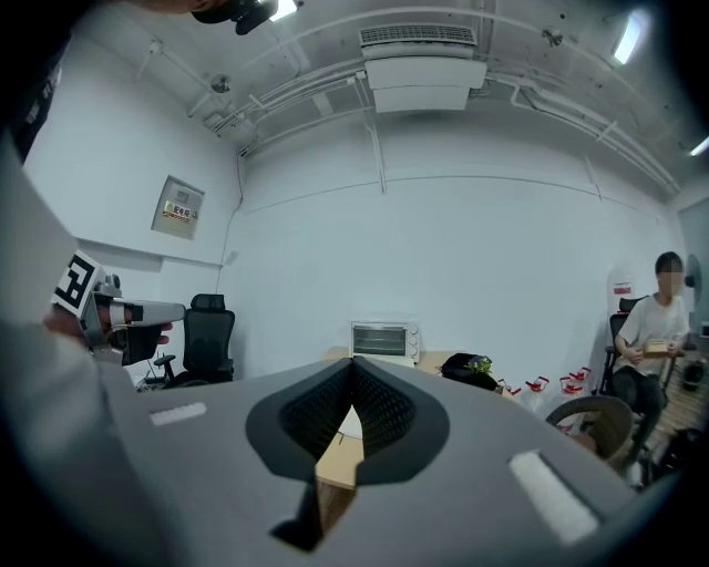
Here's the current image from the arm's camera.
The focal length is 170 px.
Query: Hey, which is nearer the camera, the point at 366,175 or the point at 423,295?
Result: The point at 423,295.
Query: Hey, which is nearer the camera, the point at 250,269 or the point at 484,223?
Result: The point at 484,223.
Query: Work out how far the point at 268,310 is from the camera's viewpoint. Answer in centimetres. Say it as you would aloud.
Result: One hundred forty-nine centimetres.
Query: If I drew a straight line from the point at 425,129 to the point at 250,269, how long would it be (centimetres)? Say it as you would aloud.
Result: Two hundred thirty-one centimetres.
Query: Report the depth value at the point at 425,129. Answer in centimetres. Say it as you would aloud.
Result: One hundred twenty-six centimetres.
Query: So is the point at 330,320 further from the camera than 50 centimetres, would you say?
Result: Yes.
